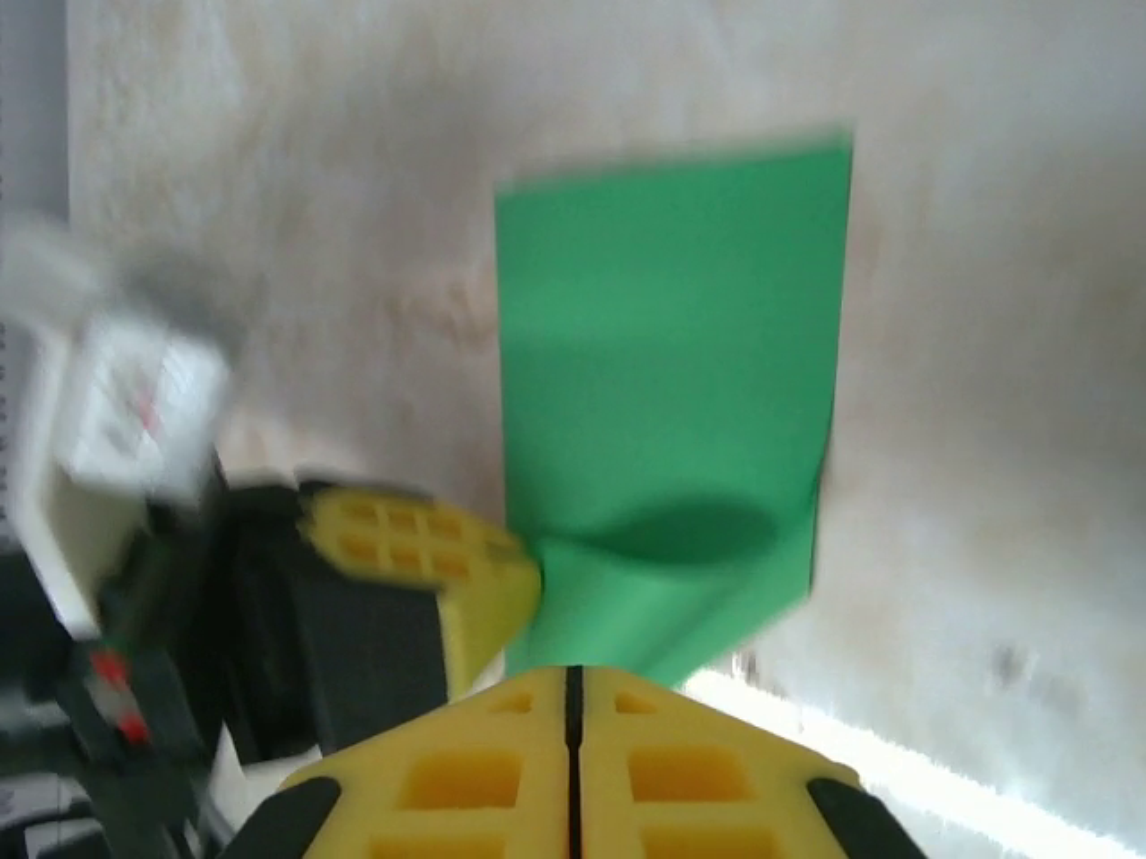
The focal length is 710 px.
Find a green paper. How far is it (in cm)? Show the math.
Location: (670, 290)
Edge pixels: (672, 163), (688, 671)
Size in pixels = sqrt((688 - 672)^2 + (671 - 163)^2) = 508 px
Real size: about 12.1 cm
Depth = focal length * real size / size in pixels = 710 * 12.1 / 508 = 16.9 cm
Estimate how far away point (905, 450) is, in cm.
13.6
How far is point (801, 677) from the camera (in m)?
0.152
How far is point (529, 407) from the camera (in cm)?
20.6
